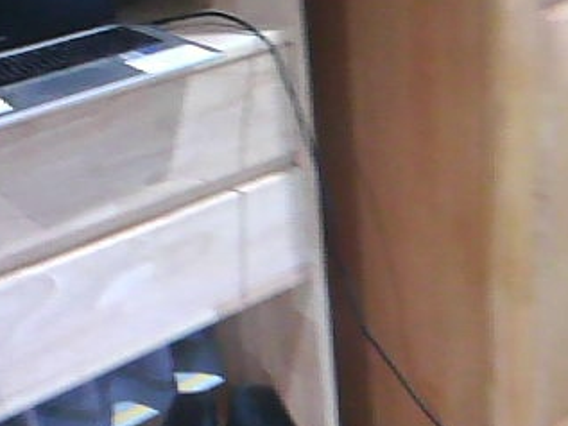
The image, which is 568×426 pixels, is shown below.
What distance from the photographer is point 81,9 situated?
103.0cm

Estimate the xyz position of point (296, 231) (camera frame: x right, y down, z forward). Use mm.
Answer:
(16, 24, 1127)

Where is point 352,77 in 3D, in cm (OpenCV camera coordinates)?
(8.9, -17.8, 117.8)

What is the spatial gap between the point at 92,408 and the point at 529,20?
3.060 feet

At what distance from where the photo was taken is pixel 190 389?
1558 mm

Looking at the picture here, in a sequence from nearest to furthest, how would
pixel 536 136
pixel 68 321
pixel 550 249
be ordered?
pixel 68 321, pixel 536 136, pixel 550 249

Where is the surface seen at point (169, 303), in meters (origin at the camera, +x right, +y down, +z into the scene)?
(-0.135, 0.107, 1.030)

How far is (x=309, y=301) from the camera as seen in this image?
1.22 m

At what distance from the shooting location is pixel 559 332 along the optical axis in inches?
48.74

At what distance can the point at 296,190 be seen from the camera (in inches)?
43.49

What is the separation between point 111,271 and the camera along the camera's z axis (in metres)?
0.97

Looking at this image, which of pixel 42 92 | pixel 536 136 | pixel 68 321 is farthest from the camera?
pixel 536 136

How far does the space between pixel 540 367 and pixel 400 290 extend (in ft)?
0.69

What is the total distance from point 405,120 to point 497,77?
155 millimetres

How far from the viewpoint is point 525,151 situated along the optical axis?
42.09 inches

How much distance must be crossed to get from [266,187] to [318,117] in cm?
22.2

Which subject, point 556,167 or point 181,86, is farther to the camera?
point 556,167

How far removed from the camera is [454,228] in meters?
1.14

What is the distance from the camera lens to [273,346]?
1346 millimetres

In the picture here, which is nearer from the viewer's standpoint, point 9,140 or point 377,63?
point 9,140

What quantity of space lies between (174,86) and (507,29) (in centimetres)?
36.5

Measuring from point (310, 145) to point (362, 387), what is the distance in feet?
1.68
